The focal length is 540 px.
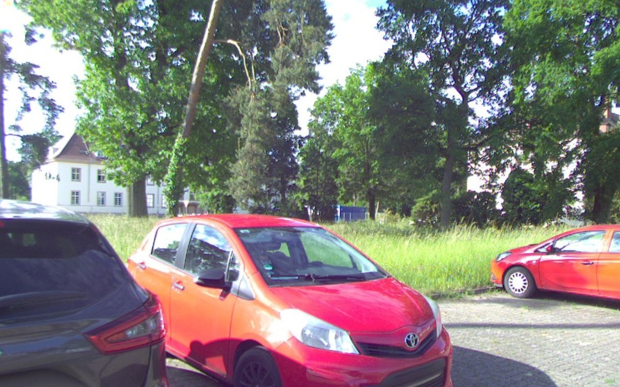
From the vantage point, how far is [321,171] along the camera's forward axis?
184 ft

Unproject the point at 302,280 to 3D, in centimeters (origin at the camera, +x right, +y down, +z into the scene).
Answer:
(-6, 65, 412)

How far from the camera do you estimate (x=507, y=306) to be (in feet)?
29.6

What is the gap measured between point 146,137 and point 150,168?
1969 millimetres

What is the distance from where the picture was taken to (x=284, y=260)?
584 cm

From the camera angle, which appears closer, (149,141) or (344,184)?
(149,141)

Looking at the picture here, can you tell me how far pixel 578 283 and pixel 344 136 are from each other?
45714 mm

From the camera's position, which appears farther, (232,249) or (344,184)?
(344,184)

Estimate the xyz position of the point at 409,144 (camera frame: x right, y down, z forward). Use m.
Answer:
(6.10, -2.86, 33.09)

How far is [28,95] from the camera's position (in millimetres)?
42008

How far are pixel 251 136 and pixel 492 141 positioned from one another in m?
13.8

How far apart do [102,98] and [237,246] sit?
93.5ft

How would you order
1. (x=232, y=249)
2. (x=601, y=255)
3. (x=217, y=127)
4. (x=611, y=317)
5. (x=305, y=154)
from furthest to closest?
(x=305, y=154), (x=217, y=127), (x=601, y=255), (x=611, y=317), (x=232, y=249)

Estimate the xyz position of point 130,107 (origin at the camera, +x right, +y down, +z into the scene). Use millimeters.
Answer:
(-11159, -5132, 33713)

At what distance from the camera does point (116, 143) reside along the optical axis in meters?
30.7

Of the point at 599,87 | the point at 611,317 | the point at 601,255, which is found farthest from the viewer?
the point at 599,87

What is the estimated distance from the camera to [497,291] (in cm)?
1075

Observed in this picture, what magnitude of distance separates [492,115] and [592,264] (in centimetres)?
2393

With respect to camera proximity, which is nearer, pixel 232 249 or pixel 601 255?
pixel 232 249

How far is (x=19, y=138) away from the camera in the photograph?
3994cm

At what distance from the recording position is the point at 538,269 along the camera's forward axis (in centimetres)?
1007

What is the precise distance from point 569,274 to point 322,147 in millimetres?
44875

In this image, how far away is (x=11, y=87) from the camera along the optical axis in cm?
4049
